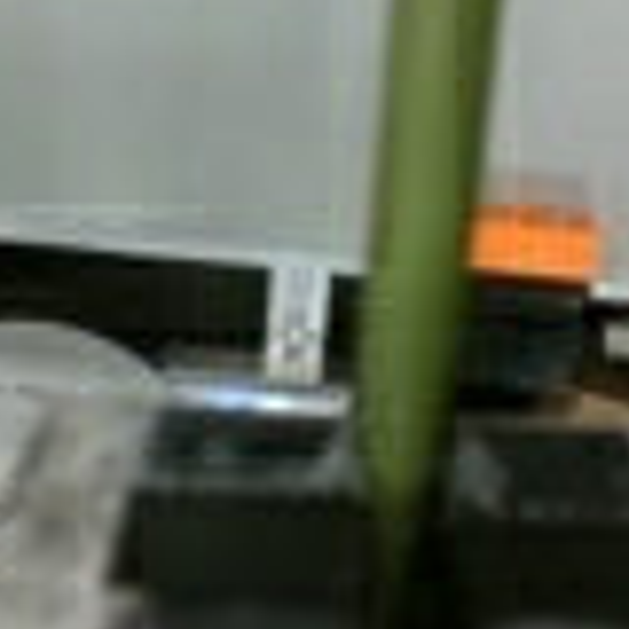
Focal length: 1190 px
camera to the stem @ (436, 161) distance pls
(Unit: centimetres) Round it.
About 6 cm
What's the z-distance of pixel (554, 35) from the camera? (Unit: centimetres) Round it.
About 32 cm
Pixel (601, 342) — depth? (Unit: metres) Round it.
About 1.16 m
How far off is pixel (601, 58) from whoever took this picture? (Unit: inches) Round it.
About 12 in
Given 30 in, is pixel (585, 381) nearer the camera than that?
Nope
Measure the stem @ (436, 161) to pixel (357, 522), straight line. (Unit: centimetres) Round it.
About 2 cm
